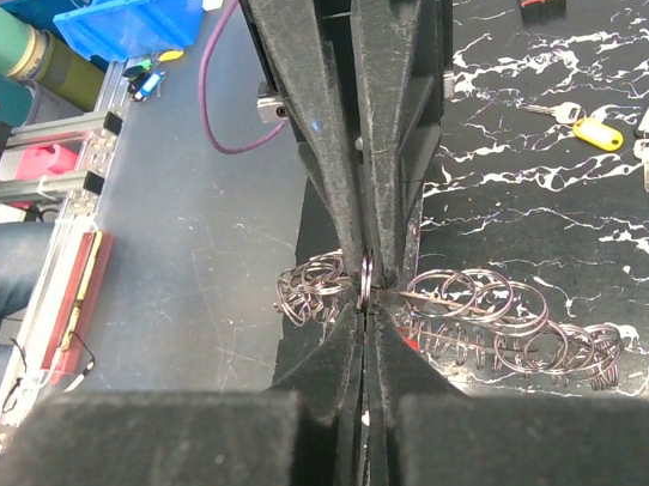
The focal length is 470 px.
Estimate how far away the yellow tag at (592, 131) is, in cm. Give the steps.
Actual size ≈ 4.9 cm
Edges: (574, 122), (620, 145)
Size in the image = √((620 - 574)² + (145 - 122)²) = 51 px
Distance from the camera = focal length · actual size / size in the image = 470 · 4.9 / 51 = 45.2 cm
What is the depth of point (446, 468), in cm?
3.0
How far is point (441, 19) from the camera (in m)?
0.151
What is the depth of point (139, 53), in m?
0.811
